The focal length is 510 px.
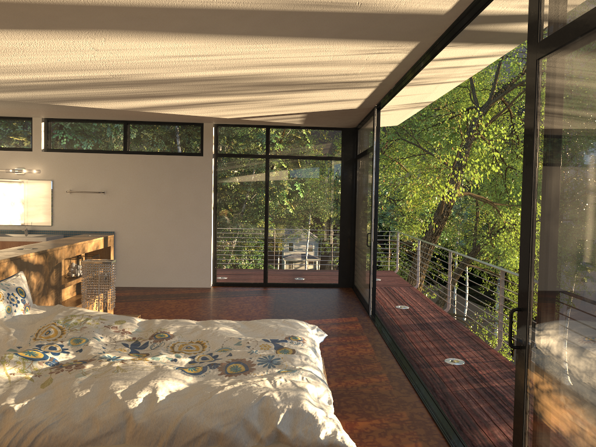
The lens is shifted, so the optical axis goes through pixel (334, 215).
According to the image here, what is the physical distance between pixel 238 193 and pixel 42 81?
4755 millimetres

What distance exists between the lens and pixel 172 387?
7.30 feet

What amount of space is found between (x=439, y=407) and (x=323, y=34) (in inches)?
99.6

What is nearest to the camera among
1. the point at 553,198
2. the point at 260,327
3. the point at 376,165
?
the point at 553,198

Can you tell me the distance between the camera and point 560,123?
1824 millimetres

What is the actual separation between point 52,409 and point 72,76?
2.01 metres

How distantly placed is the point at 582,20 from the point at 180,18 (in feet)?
5.63

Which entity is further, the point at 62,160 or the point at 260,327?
the point at 62,160

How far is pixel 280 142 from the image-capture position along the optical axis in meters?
7.89

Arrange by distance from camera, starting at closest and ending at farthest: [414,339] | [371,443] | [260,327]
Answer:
1. [371,443]
2. [260,327]
3. [414,339]

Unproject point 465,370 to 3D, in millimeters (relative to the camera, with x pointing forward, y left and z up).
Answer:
(4281, -1092, -1287)

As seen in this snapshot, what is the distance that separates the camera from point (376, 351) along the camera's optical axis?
15.6 feet

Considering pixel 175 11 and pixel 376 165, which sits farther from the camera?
pixel 376 165

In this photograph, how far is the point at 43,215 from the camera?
754 cm

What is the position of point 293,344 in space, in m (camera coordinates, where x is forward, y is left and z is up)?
(2.88, 0.23, -0.72)

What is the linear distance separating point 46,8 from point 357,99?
3612 millimetres

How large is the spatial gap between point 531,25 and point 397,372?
2985 mm

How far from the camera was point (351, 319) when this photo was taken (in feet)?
19.6

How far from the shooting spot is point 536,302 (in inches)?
77.8

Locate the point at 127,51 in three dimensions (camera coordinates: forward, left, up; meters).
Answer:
(2.79, 1.12, 0.89)

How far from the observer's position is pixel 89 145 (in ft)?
25.1

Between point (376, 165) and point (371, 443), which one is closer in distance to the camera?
point (371, 443)

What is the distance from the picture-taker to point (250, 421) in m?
2.01
